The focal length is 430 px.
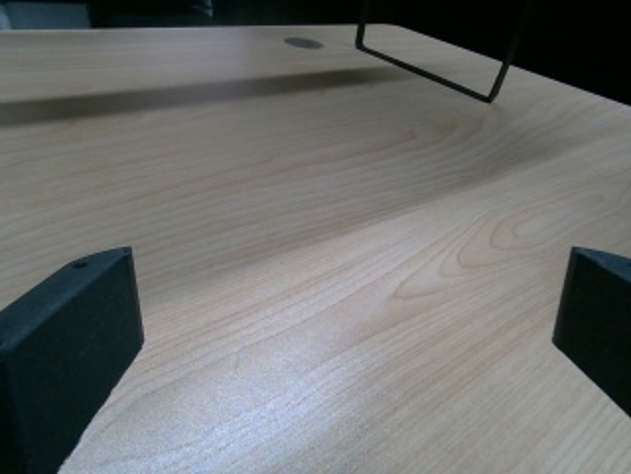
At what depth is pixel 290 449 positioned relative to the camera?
15.0 cm

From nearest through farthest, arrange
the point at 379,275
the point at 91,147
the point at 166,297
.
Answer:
the point at 166,297 → the point at 379,275 → the point at 91,147

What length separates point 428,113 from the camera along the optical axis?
50.2cm

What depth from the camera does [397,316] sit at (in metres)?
0.214

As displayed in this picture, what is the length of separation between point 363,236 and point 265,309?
9.2cm

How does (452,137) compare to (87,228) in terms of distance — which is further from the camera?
(452,137)

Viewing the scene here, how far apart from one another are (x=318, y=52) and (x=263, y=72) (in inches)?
6.42

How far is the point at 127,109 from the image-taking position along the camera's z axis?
0.381 meters

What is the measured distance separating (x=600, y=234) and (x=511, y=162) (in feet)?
0.388

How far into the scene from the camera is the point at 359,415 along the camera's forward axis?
16.6 centimetres

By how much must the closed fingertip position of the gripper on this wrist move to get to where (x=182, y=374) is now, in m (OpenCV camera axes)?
(-0.060, 0.047, 0.055)

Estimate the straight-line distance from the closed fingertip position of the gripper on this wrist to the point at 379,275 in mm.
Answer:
130

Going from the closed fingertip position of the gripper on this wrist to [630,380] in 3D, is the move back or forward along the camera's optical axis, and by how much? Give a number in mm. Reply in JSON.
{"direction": "back", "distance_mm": 37}

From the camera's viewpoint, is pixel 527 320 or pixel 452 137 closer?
pixel 527 320

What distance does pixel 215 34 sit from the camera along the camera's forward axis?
0.658m

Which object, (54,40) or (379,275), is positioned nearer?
(379,275)

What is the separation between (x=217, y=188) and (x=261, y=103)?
0.187 meters

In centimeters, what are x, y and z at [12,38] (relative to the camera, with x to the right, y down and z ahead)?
(-36.0, -23.6, 49.6)

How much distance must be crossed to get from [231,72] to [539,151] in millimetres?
359

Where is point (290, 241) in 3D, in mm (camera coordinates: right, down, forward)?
(-15, 3, 253)

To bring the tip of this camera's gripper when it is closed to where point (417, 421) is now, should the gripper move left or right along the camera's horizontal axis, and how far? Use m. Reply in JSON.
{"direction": "right", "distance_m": 0.033}

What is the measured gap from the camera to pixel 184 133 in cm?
35.8

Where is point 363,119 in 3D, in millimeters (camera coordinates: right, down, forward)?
(50, -122, 449)

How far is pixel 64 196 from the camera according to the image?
0.257 meters

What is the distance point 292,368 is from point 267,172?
17.8cm

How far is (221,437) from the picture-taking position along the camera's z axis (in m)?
0.149

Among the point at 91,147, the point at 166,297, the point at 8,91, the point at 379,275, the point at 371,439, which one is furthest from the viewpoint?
the point at 8,91
